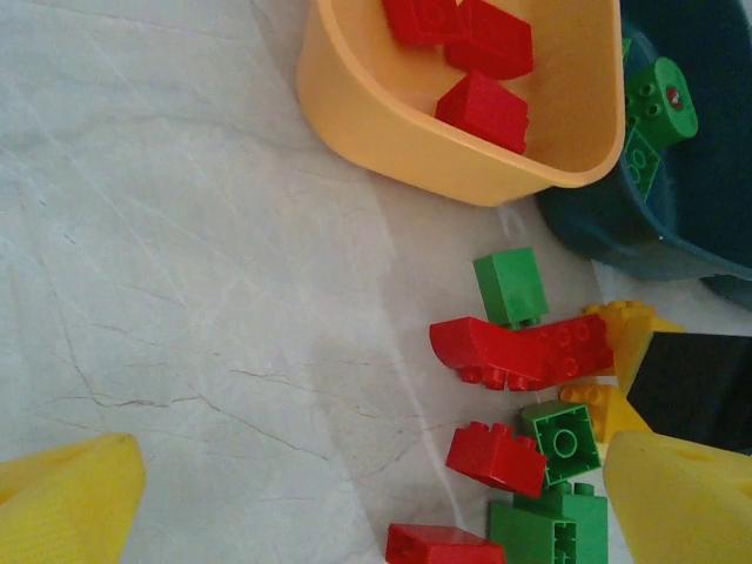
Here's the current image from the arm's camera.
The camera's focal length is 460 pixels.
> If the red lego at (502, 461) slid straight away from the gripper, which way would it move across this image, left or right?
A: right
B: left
A: right
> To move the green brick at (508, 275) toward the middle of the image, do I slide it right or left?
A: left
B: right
A: left
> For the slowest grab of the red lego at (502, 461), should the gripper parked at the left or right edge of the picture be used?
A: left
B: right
A: left
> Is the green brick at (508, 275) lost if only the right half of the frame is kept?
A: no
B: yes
A: no
